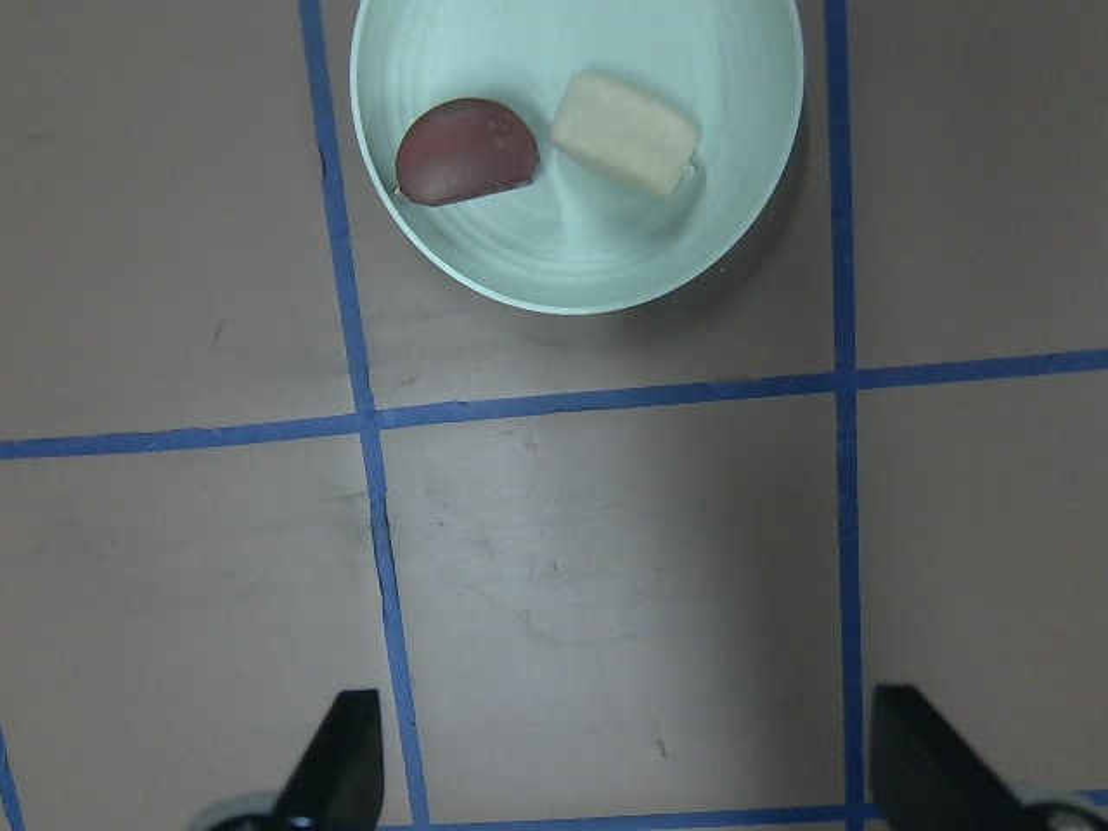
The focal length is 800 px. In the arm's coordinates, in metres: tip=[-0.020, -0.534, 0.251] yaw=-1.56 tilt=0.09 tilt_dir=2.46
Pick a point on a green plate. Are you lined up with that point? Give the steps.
Green plate: pixel (572, 243)
Spot straight below the gripper: (613, 443)
Error right in the image ~ -0.020 m
Error up in the image ~ 0.100 m
Image right, in the arm's axes = (cos(yaw), sin(yaw)) = (cos(-1.56), sin(-1.56)) = (0.011, -1.000)
Image up, in the arm's axes = (-sin(yaw), cos(yaw)) = (1.000, 0.011)
Move = error right * image right + error up * image up = -0.020 * (0.011, -1.000) + 0.100 * (1.000, 0.011) = (0.100, 0.021) m
New position = tip + move = (-0.020, -0.534) + (0.100, 0.021) = (0.080, -0.513) m
Distance to move = sqrt(0.100**2 + 0.021**2) = 0.102 m
Lined up (within 0.02 m)? 0.102 >= 0.02, so no
